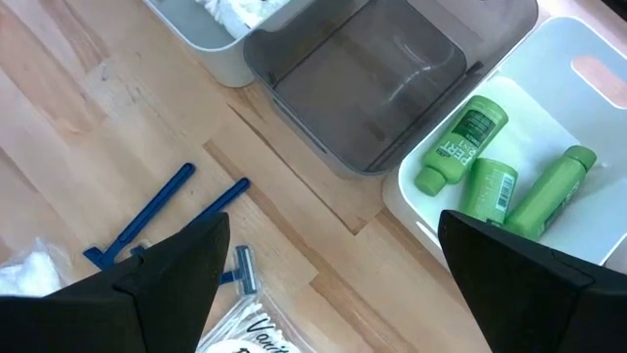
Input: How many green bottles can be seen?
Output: Three green bottles
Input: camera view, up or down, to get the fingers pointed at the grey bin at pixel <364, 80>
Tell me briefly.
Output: Move up in the image.
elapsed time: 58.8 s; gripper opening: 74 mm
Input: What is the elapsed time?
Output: The elapsed time is 58.8 s.
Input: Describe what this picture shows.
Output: A robot's dark gripper is above a wooden surface with plastic bins, green bottles, blue razors and a clear plastic bag on it.
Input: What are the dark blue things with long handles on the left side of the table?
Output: Disposable razors
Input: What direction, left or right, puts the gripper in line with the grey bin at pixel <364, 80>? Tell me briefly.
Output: Should be right.
